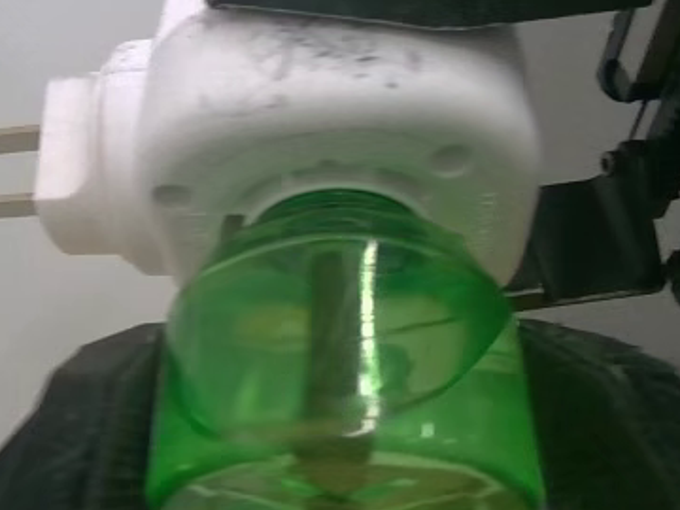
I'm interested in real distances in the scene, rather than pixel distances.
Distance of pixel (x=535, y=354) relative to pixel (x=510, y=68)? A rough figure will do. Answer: 3 centimetres
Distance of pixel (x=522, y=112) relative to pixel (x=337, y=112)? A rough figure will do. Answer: 2 centimetres
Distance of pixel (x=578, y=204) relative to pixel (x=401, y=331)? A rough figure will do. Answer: 8 centimetres
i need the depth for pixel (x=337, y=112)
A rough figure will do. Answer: 8 centimetres
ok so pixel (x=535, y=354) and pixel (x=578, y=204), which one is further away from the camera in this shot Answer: pixel (x=578, y=204)
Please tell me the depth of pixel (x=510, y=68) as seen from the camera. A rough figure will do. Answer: 9 centimetres
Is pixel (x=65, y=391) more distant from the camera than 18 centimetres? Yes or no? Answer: no
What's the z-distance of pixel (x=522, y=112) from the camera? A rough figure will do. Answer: 9 centimetres
